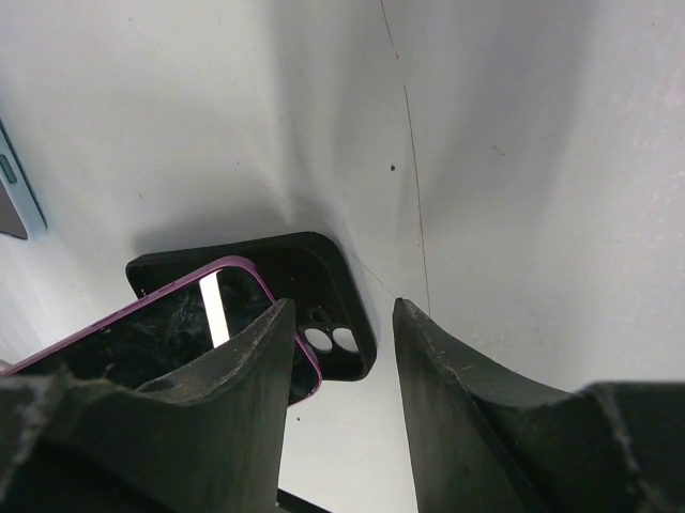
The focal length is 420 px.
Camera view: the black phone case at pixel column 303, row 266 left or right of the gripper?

left

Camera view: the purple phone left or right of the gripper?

left

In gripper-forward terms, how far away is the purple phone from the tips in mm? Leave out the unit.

6

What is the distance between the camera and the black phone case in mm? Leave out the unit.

184

